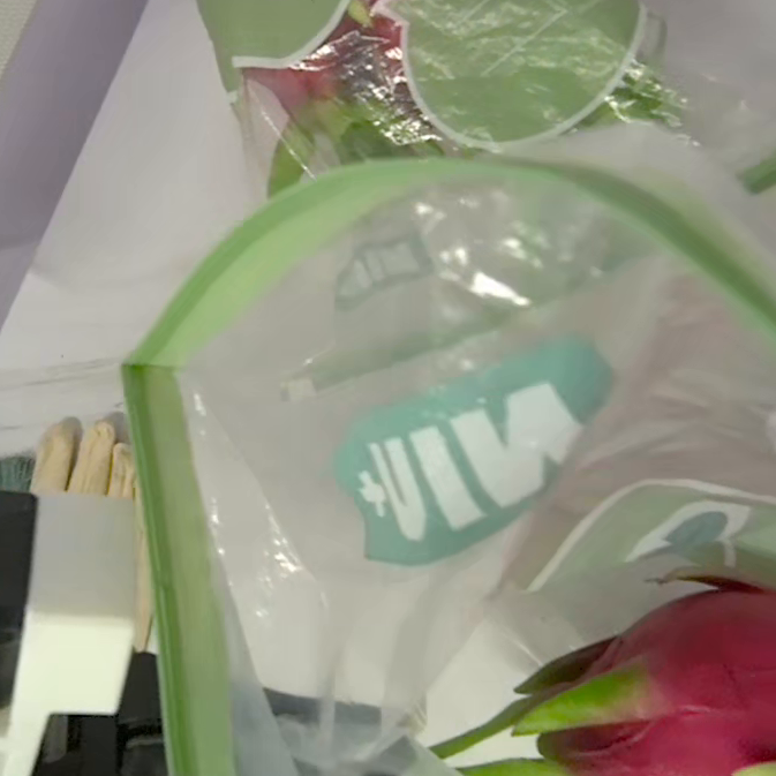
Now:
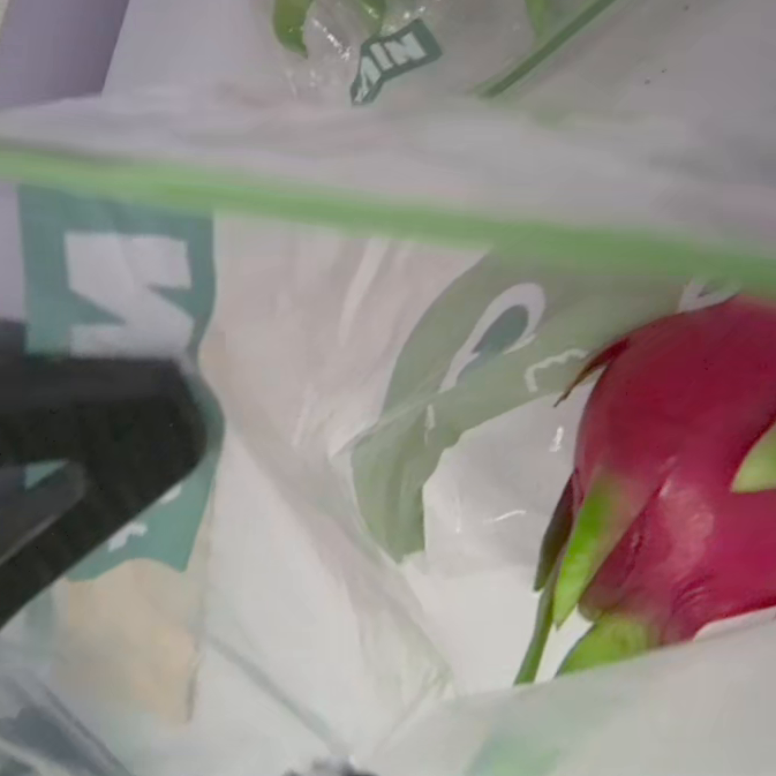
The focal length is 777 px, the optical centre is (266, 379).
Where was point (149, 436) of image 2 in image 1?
moved
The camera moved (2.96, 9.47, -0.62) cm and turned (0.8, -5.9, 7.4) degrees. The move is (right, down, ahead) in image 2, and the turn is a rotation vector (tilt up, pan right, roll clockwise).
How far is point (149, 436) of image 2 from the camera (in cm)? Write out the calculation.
Same point in image 1: it moved, so can't triangulate
Depth ≈ 9.2 cm
